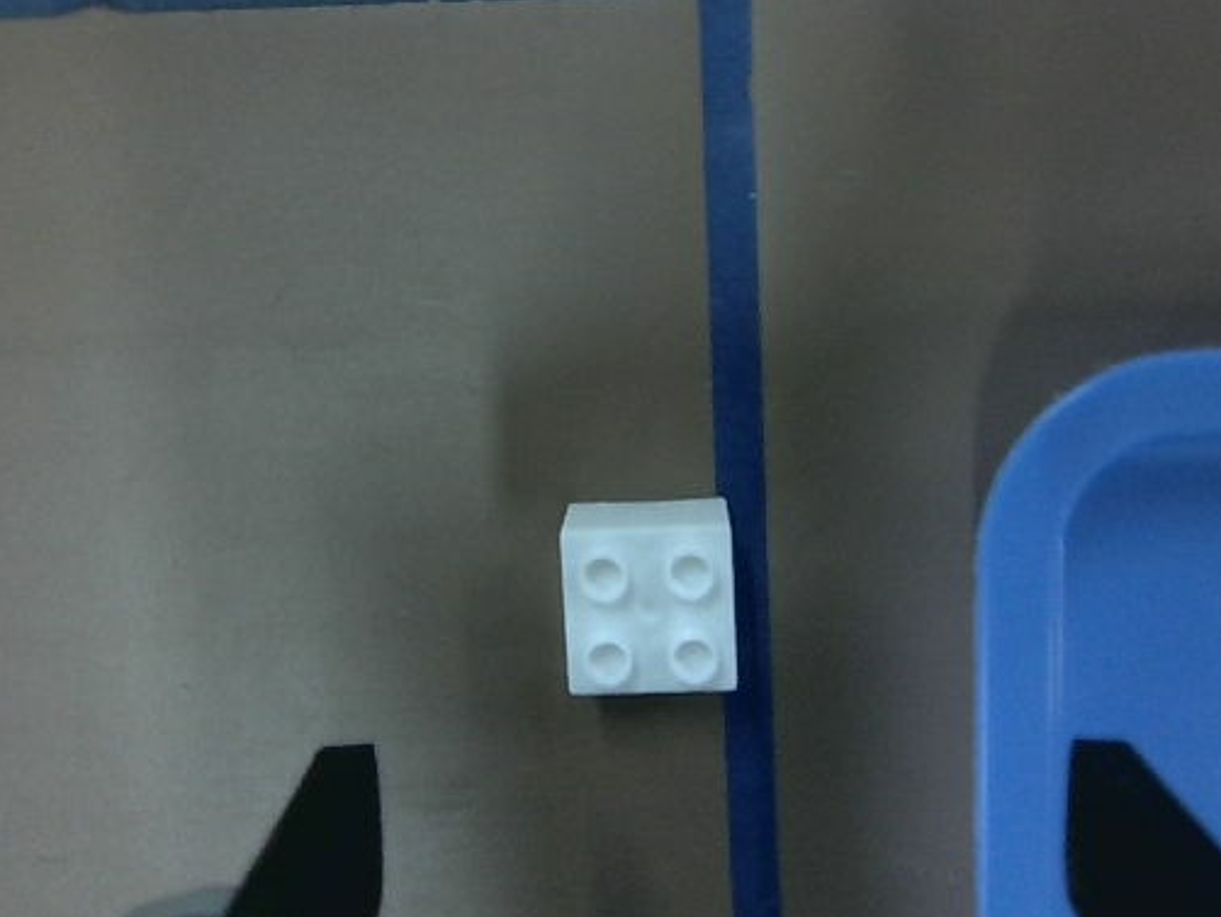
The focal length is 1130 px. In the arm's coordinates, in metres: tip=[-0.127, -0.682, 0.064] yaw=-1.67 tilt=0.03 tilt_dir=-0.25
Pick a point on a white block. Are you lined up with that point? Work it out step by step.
White block: at (648, 565)
Where the gripper would land: (708, 633)
Offset right in the picture ~ -0.011 m
Offset up in the picture ~ 0.013 m
Picture right, in the arm's axes = (cos(yaw), sin(yaw)) = (cos(-1.67), sin(-1.67)) = (-0.099, -0.995)
Picture up, in the arm's axes = (-sin(yaw), cos(yaw)) = (0.995, -0.099)
Move = offset right * picture right + offset up * picture up = -0.011 * (-0.099, -0.995) + 0.013 * (0.995, -0.099) = (0.014, 0.010) m
Goal = tip + move = (-0.127, -0.682) + (0.014, 0.010) = (-0.113, -0.672) m
Distance to move = sqrt(0.014**2 + 0.010**2) = 0.017 m
Lined up (within 0.02 m)? 0.017 < 0.02, so yes
